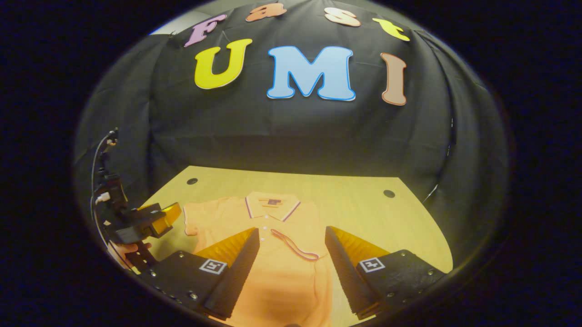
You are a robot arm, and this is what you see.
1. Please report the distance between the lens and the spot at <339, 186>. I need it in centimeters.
54.0 cm
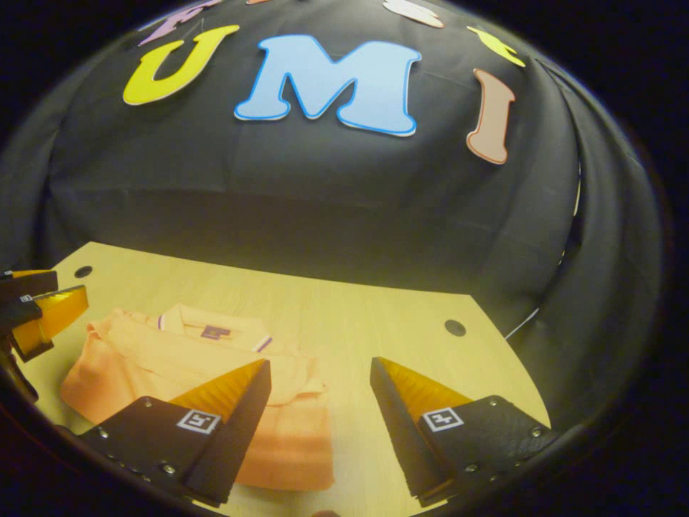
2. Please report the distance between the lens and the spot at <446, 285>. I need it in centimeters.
56.0 cm
